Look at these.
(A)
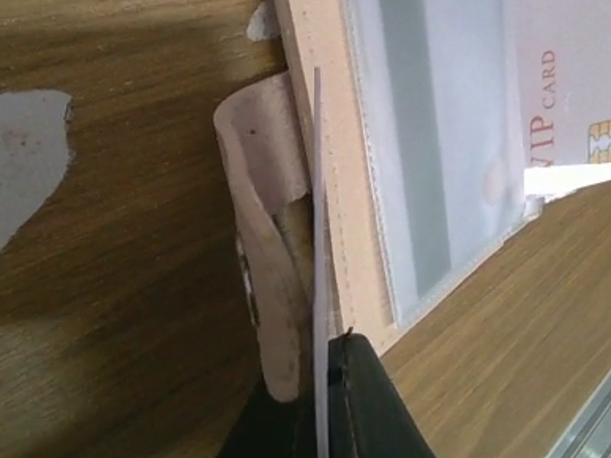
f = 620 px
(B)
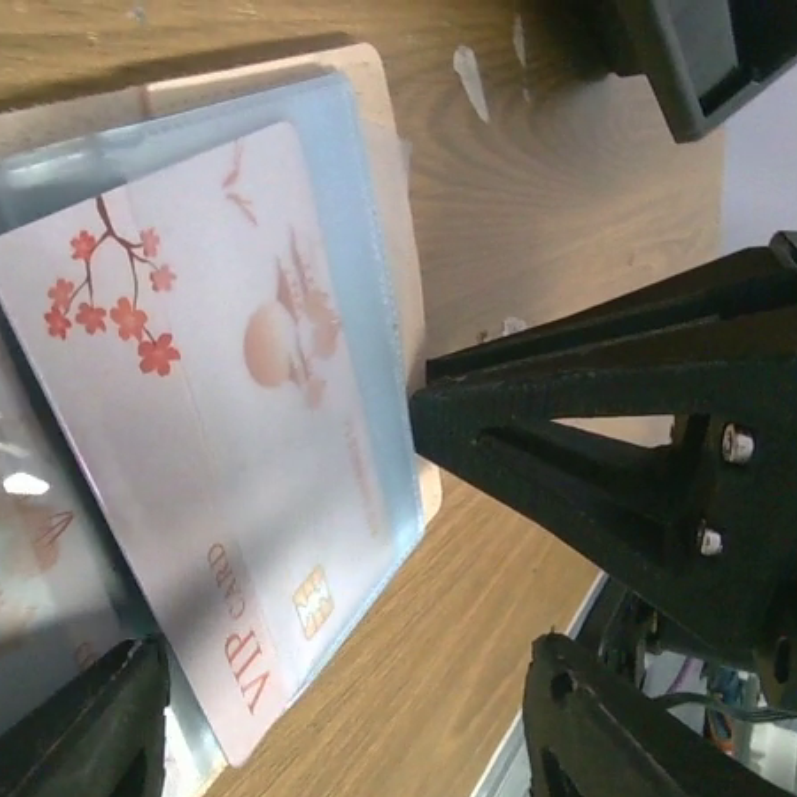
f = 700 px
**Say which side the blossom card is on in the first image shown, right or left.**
right

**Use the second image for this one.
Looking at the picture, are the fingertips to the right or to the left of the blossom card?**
right

